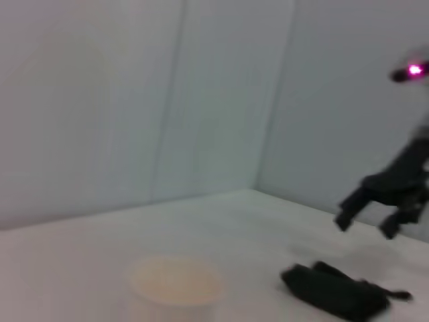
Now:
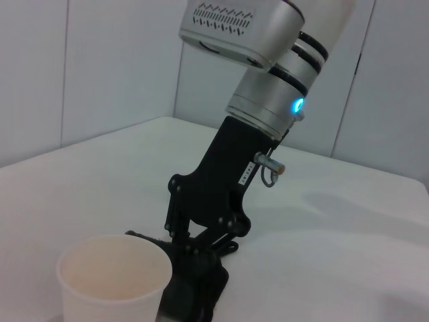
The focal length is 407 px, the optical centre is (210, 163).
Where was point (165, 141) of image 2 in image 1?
[245, 208]
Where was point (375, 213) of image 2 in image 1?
out of view
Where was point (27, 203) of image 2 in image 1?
[114, 243]
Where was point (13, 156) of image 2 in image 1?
[109, 206]
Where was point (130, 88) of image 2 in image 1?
[217, 158]
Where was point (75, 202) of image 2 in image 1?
[155, 247]
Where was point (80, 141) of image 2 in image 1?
[167, 201]
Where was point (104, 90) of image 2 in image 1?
[193, 157]
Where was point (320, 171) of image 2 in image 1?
[408, 252]
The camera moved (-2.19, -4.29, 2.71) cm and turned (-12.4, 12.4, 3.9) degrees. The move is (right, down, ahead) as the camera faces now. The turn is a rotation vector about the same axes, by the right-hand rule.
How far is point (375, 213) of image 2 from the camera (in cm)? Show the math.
In image 1: out of view, so can't triangulate
Estimated depth ≈ 63.7 cm
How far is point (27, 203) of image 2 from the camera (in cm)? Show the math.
In image 1: (114, 243)
Lens distortion: small
Corrected for the turn = (114, 243) rotated by (12.4, -12.4, -3.9) degrees = (21, 166)
Disparity in y = 166 - 203 = -37 px
Pixels from centre = 166 - 163 = 3 px
Depth = (focal length * move down - pixels from centre * move ahead) / disparity = (407 * (-4.29) - 3 * 2.71) / (-37) = (-1746.03 - 8.13) / (-37) = -1754.16 / (-37) = 47.4 cm
